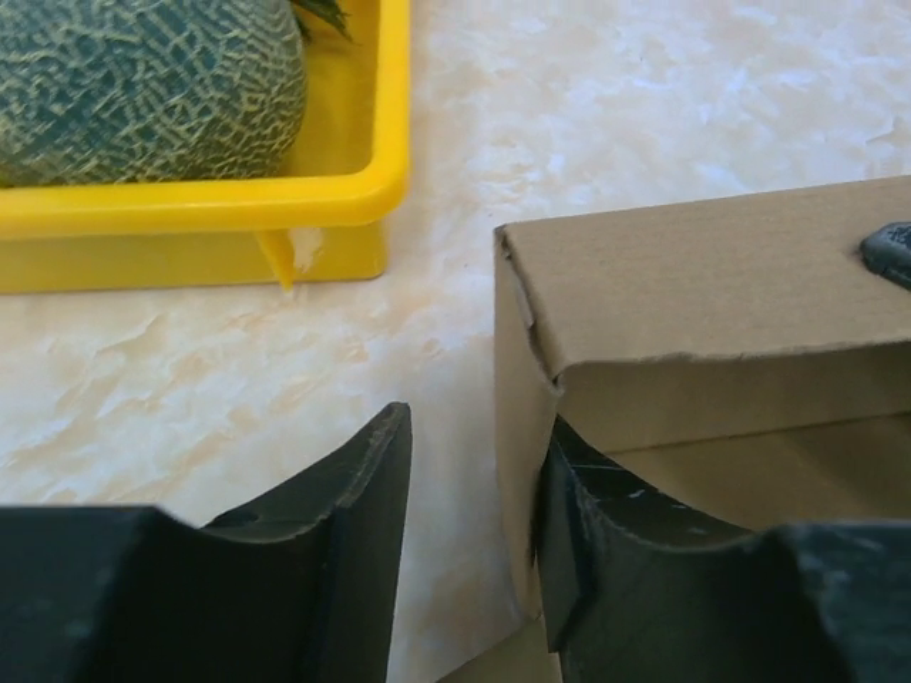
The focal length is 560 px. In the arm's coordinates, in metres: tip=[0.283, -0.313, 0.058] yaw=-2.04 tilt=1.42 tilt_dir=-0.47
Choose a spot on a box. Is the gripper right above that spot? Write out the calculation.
Box: pixel (305, 224)
Spot straight below the gripper: (465, 469)
Gap right in the picture ≈ -0.050 m
Gap up in the picture ≈ 0.060 m
Picture right, in the arm's axes = (cos(yaw), sin(yaw)) = (cos(-2.04), sin(-2.04)) = (-0.452, -0.892)
Picture up, in the arm's axes = (-sin(yaw), cos(yaw)) = (0.892, -0.452)
Move = gap right × picture right + gap up × picture up = -0.050 × (-0.452, -0.892) + 0.060 × (0.892, -0.452) = (0.076, 0.017) m
Target = tip + move = (0.283, -0.313) + (0.076, 0.017) = (0.359, -0.296) m
Distance to move = √(0.076² + 0.017²) = 0.078 m
Lined up (within 0.02 m)? 0.078 ≥ 0.02, so no
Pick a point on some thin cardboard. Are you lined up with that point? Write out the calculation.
Thin cardboard: pixel (716, 340)
Spot straight below the gripper: (465, 469)
Gap right in the picture ≈ 0.046 m
Gap up in the picture ≈ -0.008 m, after correcting for the viewing angle (in raw pixels, the point is above the landing spot)
Picture right, in the arm's axes = (cos(yaw), sin(yaw)) = (cos(-2.04), sin(-2.04)) = (-0.452, -0.892)
Picture up, in the arm's axes = (-sin(yaw), cos(yaw)) = (0.892, -0.452)
Move = gap right × picture right + gap up × picture up = 0.046 × (-0.452, -0.892) + (-0.008) × (0.892, -0.452) = (-0.028, -0.037) m
Target = tip + move = (0.283, -0.313) + (-0.028, -0.037) = (0.255, -0.350) m
Distance to move = √((-0.028)² + (-0.037)²) = 0.046 m
Lined up (within 0.02 m)? 0.046 ≥ 0.02, so no
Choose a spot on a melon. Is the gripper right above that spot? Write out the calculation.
Melon: pixel (124, 91)
Spot straight below the gripper: (465, 469)
Gap right in the picture ≈ -0.097 m
Gap up in the picture ≈ 0.079 m
Picture right, in the arm's axes = (cos(yaw), sin(yaw)) = (cos(-2.04), sin(-2.04)) = (-0.452, -0.892)
Picture up, in the arm's axes = (-sin(yaw), cos(yaw)) = (0.892, -0.452)
Move = gap right × picture right + gap up × picture up = -0.097 × (-0.452, -0.892) + 0.079 × (0.892, -0.452) = (0.114, 0.051) m
Target = tip + move = (0.283, -0.313) + (0.114, 0.051) = (0.397, -0.262) m
Distance to move = √(0.114² + 0.051²) = 0.125 m
Lined up (within 0.02 m)? 0.125 ≥ 0.02, so no
